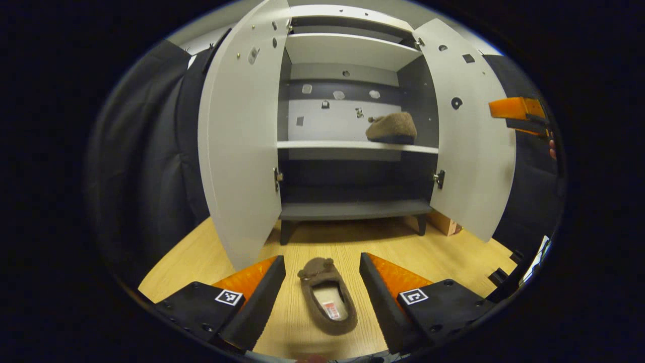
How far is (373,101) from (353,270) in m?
0.76

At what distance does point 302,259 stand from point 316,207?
0.596ft

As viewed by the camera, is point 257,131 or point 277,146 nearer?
point 257,131

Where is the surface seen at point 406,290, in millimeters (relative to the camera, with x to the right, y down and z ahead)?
(55, 79, 72)

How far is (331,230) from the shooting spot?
55.6cm

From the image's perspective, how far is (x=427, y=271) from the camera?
308 mm

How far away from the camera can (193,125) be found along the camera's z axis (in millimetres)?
656

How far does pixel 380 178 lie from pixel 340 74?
1.908ft

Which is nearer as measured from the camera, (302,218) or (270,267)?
(270,267)

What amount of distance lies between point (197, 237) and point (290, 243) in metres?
0.40

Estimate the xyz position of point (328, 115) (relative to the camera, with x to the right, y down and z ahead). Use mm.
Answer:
(28, -346, 650)

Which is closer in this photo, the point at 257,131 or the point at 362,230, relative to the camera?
the point at 257,131

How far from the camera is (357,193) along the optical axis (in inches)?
22.58

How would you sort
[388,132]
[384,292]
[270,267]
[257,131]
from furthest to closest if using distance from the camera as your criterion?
[388,132] > [257,131] > [270,267] > [384,292]

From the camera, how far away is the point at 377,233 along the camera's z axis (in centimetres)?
52.2

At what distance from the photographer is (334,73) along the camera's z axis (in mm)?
574

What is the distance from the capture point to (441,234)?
45.7 cm

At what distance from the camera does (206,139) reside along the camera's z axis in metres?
0.12

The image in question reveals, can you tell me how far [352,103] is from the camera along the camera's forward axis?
63.2 cm

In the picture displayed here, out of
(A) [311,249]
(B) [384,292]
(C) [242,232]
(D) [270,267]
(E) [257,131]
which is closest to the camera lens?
(B) [384,292]

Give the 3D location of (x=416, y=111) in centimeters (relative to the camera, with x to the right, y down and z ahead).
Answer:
(38.8, -34.0, 51.1)

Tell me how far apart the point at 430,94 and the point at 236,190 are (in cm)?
65.5

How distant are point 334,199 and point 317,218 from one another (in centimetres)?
12.1
